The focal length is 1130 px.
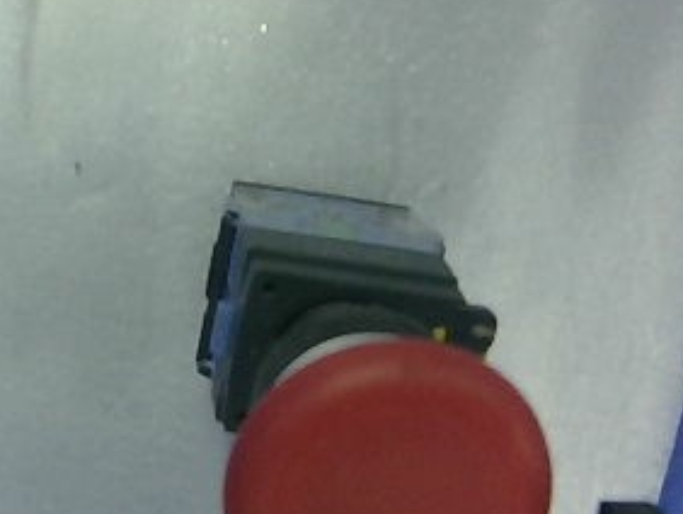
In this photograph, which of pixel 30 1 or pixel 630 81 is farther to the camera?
pixel 630 81

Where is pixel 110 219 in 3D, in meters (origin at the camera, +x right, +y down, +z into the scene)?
(-0.043, -0.007, 0.210)

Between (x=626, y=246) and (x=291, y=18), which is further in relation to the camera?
(x=626, y=246)

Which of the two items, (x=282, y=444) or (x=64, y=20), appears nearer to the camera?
(x=282, y=444)

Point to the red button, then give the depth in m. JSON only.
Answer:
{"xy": [386, 481], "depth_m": 0.133}

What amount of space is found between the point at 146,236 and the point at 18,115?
0.033 metres

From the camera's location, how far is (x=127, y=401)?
0.225m

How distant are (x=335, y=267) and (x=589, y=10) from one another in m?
0.076

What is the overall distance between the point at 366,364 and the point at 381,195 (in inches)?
3.52

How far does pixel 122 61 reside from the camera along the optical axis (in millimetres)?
199

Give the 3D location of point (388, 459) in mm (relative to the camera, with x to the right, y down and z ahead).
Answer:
(5, 23, 132)

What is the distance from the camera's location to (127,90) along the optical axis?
201 millimetres

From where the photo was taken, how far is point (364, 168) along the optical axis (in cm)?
21.3

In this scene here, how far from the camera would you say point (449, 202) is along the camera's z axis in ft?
0.719

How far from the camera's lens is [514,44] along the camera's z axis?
210 millimetres

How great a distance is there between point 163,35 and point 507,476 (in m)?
0.103

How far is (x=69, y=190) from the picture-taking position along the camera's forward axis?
0.207 metres

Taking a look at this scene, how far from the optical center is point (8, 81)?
7.74 inches
